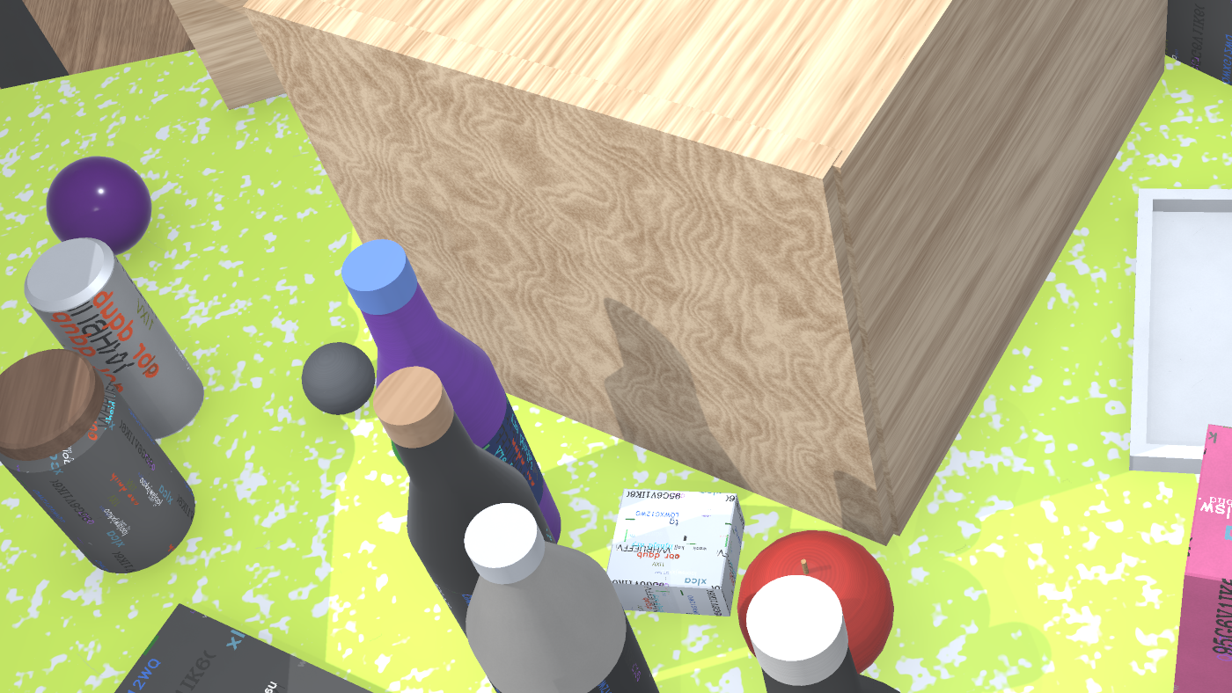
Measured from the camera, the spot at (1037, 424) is 91 centimeters away.
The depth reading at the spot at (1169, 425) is 89 centimeters.
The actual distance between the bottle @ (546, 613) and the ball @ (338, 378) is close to 33 centimeters.
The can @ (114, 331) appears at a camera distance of 95 centimeters.
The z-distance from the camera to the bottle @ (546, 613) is 69 centimeters.
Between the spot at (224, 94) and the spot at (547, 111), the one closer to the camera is the spot at (547, 111).
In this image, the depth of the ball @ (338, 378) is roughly 98 centimeters.
